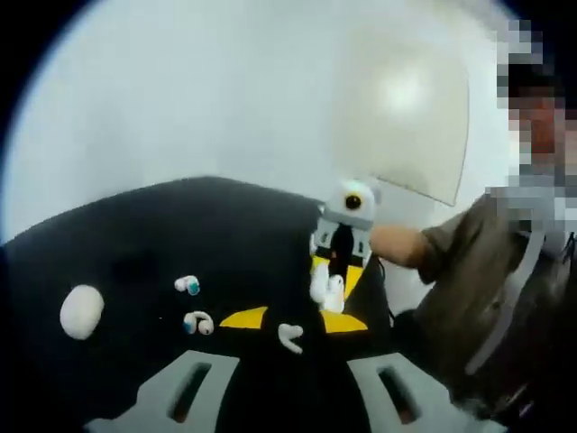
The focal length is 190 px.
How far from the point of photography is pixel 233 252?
27.1 cm

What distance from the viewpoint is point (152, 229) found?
265 mm

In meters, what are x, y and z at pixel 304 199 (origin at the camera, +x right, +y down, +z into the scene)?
(0.038, -0.084, 0.692)

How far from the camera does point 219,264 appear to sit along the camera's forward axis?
0.23 metres

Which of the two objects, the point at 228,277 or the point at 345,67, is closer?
the point at 228,277

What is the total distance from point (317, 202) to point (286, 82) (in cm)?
51.7

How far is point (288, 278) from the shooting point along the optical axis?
24.1cm

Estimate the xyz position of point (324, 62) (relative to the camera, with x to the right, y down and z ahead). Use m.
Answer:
(0.123, -0.650, 0.566)

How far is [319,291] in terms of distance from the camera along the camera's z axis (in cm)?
16.5

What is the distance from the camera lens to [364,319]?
0.19 m

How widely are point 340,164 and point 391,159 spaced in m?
0.21

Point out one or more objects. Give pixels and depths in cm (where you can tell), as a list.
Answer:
- white earphone (290,336): 15.1 cm
- closed white case (81,311)

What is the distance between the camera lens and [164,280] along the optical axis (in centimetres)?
17.6

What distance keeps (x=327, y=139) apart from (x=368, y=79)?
0.32 meters

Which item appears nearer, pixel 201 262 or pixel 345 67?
pixel 201 262

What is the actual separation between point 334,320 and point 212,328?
0.11 metres

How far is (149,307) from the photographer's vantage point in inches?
5.27

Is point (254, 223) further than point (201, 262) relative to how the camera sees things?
Yes
